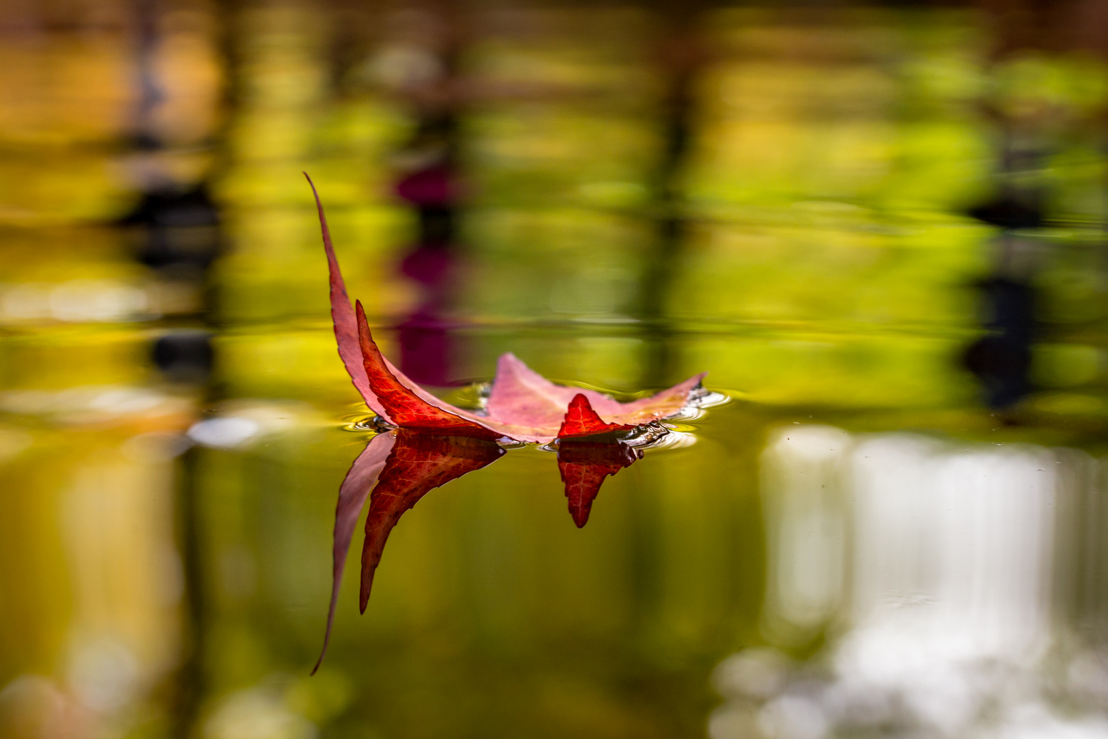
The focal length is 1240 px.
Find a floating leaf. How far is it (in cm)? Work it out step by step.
Pixel: (507, 393)
Edges: (338, 343), (674, 413)
Size in the image = sqrt((674 - 338)**2 + (413 - 343)**2) = 343 px
True size ~ 8.5 cm
Distance = focal length * true size / size in the image = 1240 * 8.5 / 343 = 30.7 cm
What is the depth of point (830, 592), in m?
0.252
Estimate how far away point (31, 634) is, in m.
0.237
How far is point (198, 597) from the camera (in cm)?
24.6
